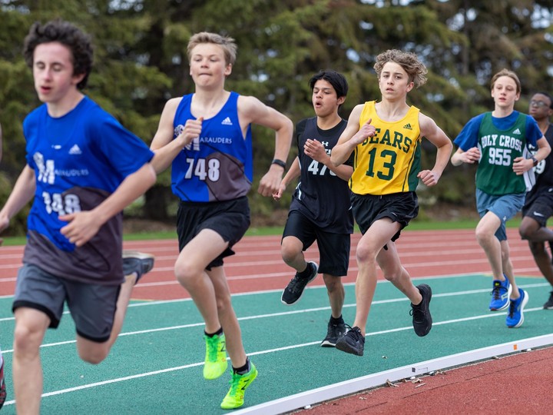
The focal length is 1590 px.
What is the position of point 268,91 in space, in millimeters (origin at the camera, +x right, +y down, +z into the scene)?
(-253, -3628, 49844)

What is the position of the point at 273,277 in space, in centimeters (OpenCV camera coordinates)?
(-4, 105, 2372)

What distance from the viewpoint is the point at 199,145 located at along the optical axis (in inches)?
362

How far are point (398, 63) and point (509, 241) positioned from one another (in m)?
25.4

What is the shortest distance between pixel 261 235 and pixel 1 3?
9.39m

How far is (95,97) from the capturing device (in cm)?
4187

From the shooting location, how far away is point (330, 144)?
12789mm

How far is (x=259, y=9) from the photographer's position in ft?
157

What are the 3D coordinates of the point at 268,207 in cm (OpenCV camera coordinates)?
(-24, 1, 4706)

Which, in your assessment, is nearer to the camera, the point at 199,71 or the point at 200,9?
the point at 199,71

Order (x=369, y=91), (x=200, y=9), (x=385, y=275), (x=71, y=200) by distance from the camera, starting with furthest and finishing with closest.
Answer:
(x=369, y=91)
(x=200, y=9)
(x=385, y=275)
(x=71, y=200)

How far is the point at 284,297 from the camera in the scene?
13656mm

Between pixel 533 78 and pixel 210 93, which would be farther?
pixel 533 78

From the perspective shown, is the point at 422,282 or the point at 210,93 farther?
the point at 422,282

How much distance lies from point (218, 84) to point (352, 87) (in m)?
42.9

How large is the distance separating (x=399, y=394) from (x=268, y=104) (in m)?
42.7

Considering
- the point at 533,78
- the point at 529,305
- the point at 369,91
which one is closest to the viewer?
the point at 529,305

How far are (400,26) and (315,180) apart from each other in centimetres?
4621

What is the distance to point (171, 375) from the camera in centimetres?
1110

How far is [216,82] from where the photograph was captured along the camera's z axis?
368 inches

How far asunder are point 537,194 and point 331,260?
15.7ft

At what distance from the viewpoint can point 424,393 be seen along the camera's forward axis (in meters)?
10.2

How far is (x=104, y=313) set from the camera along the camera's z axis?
7.64 m
